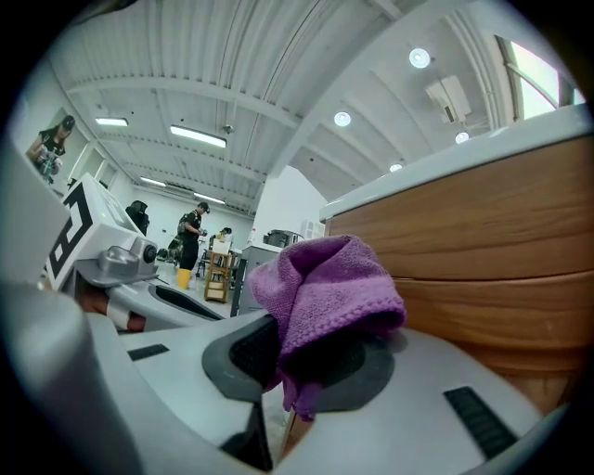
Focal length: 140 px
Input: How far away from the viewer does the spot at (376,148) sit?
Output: 5.07 m
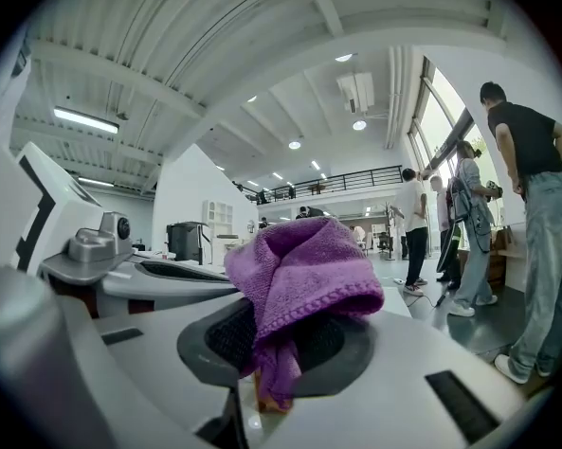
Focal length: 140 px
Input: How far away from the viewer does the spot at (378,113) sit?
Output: 3.95 m
